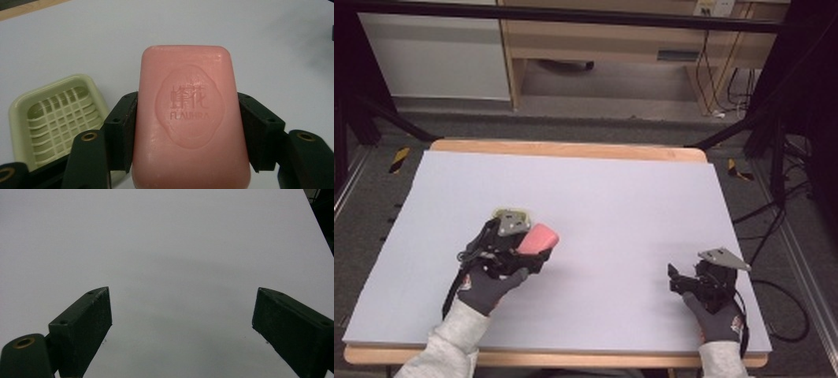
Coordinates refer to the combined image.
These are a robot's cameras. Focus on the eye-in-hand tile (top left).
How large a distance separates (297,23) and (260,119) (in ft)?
1.13

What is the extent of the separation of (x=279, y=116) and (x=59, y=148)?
253 mm

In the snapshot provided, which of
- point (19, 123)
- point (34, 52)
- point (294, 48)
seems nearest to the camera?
point (19, 123)

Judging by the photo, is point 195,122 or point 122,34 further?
point 122,34

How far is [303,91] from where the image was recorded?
23.3 centimetres

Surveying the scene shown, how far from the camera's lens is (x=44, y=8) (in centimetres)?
31.5

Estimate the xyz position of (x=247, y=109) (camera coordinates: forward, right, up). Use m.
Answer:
(0.078, 0.037, -0.007)

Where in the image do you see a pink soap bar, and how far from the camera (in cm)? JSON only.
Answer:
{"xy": [190, 118], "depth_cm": 7.4}

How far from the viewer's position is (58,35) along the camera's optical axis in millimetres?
276

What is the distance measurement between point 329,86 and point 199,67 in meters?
0.26

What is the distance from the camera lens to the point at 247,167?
0.236 ft

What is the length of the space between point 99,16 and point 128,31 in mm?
69

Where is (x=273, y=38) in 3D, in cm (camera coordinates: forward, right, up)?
(28.9, 18.2, 9.6)

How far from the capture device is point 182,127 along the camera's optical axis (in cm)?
7.3

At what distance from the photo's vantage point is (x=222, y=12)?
1.059 ft

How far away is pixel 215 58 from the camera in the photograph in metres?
0.09

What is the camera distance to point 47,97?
0.626ft

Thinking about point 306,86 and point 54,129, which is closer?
point 54,129

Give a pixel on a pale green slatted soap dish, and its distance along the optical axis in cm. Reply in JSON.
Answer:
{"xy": [50, 118], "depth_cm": 18.6}
